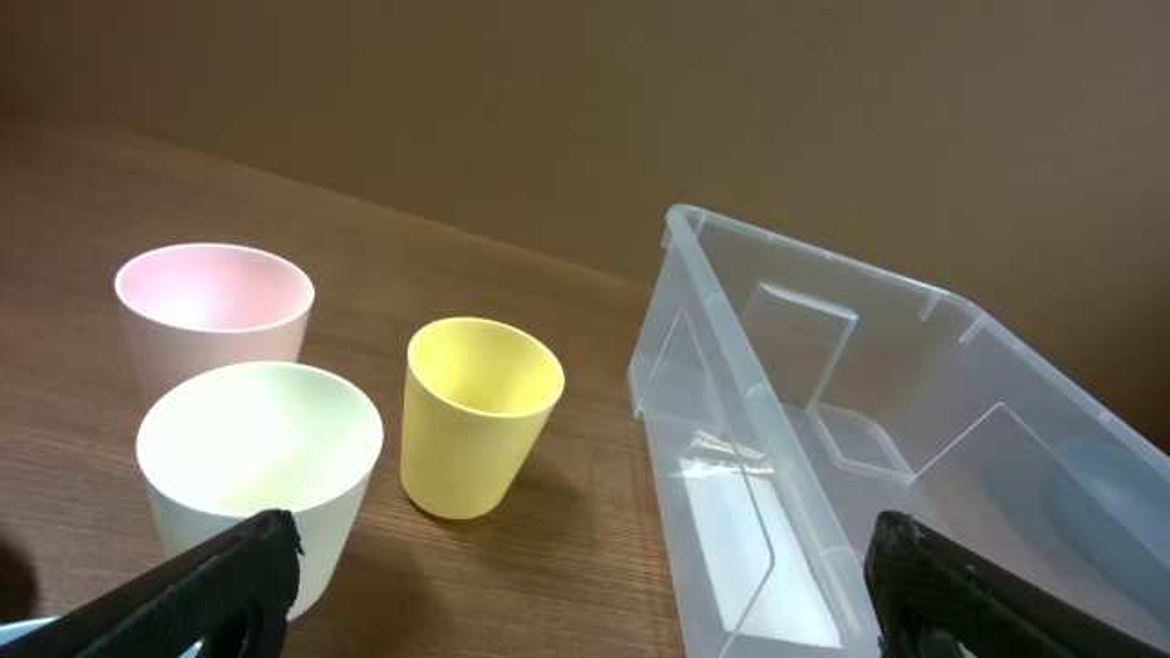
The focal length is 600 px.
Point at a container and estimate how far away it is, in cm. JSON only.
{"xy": [843, 399], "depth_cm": 51.9}
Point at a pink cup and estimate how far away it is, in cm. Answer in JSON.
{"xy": [216, 298], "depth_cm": 30.0}
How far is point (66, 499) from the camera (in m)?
0.248
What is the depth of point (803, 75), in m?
0.541
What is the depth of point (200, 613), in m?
0.072
